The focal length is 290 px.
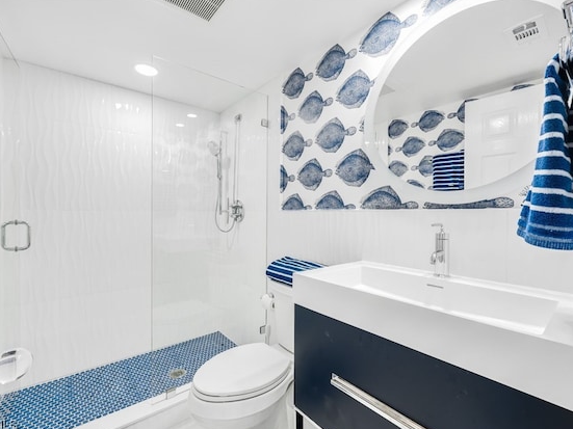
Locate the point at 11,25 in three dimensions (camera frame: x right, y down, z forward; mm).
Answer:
(-1523, -1047, 1541)

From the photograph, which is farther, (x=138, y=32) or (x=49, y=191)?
(x=49, y=191)

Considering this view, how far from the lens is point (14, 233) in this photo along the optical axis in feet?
5.73

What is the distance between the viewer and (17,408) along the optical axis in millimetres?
1664

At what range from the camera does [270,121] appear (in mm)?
2190

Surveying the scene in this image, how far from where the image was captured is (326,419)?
108 centimetres

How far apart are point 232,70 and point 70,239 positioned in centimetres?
174

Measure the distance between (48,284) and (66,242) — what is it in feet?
1.01

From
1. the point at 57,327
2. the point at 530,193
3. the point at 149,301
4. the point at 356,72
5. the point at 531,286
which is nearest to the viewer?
the point at 530,193

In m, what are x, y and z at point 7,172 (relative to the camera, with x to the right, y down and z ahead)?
(-1.67, -0.25, 1.66)

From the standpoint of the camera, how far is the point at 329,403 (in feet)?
3.51

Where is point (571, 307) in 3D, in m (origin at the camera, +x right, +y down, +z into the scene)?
(0.81, 0.27, 0.84)

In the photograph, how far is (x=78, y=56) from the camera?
1865mm

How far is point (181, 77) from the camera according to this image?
1894 millimetres

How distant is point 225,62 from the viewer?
1.97m

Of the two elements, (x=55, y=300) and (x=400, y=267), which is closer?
(x=400, y=267)

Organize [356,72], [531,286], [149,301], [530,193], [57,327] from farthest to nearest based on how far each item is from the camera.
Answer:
[149,301]
[57,327]
[356,72]
[531,286]
[530,193]

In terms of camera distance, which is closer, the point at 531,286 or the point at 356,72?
the point at 531,286

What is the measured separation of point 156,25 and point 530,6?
5.62ft

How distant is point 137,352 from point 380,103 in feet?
8.40

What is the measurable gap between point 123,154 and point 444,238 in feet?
7.67

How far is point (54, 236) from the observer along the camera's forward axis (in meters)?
2.02

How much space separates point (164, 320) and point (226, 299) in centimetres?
49
